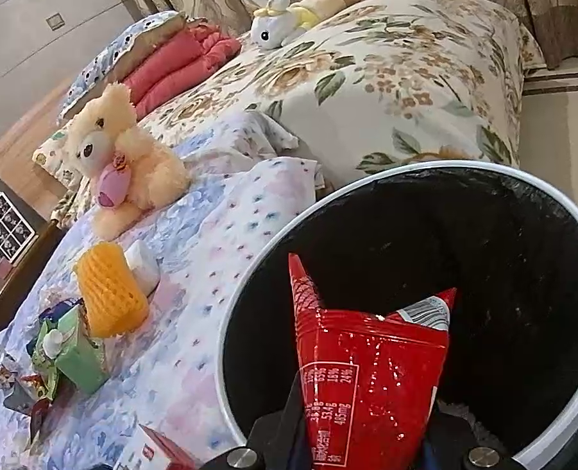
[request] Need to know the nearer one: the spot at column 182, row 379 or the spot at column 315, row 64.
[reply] spot at column 182, row 379
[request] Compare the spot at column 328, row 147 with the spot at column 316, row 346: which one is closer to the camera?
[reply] spot at column 316, row 346
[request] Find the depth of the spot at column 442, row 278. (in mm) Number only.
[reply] 271
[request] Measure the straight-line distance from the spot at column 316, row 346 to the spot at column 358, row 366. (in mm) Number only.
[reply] 12
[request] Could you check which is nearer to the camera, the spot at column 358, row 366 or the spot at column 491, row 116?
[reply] spot at column 358, row 366
